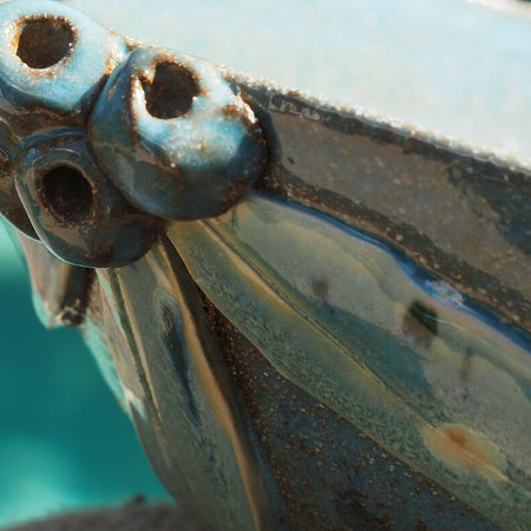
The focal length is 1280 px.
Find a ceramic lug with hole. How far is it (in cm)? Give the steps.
Location: (176, 136)
Edges: (113, 73), (238, 198)
Apparent span = sqrt((238 - 113)^2 + (198 - 73)^2) = 177 px
Real span ≈ 1.4 cm
Distance from the camera = focal length * real span / apparent span = 1280 * 1.4 / 177 = 10.1 cm
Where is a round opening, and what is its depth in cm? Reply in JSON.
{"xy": [44, 41], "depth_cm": 11.2}
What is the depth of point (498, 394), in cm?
10.1
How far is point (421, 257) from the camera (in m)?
0.101
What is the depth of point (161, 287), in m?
0.118
